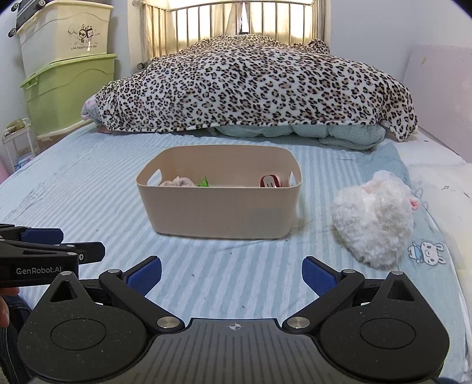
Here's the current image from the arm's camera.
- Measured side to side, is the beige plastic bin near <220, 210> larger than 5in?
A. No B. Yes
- B
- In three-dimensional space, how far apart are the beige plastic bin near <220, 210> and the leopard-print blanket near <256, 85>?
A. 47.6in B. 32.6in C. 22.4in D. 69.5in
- C
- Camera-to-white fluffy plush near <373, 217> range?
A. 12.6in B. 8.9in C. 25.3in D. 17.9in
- A
